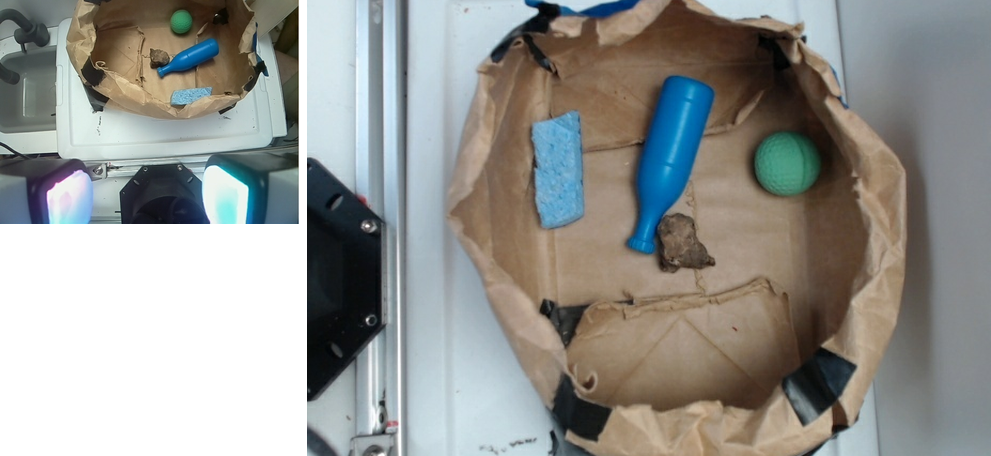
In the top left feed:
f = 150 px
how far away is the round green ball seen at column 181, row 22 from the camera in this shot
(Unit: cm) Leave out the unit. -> 26.6
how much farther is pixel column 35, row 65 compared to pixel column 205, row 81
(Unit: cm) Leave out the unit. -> 8.1
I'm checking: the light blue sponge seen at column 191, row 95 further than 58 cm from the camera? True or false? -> False.
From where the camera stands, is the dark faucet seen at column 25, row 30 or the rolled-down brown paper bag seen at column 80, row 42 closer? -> rolled-down brown paper bag
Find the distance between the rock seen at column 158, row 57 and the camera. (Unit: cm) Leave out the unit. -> 26.5
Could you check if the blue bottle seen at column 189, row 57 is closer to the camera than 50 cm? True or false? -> True.
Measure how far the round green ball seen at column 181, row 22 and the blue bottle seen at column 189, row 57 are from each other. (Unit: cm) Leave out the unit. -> 6.7
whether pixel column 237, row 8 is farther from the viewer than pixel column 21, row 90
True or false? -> False.
